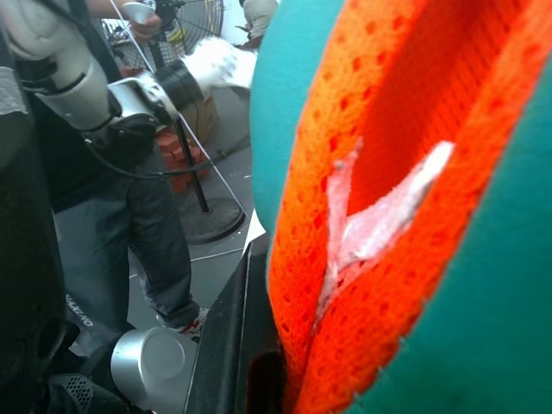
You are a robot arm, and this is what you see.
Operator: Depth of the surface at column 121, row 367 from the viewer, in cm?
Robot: 33.9 centimeters.
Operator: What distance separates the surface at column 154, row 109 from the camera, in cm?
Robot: 36.2 centimeters.
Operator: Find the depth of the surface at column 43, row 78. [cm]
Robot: 27.2 centimeters.
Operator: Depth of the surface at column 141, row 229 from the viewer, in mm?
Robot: 808 millimeters.
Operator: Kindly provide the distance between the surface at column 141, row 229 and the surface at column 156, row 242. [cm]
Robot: 5.9 centimeters.
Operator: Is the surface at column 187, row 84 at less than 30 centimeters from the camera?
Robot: No.
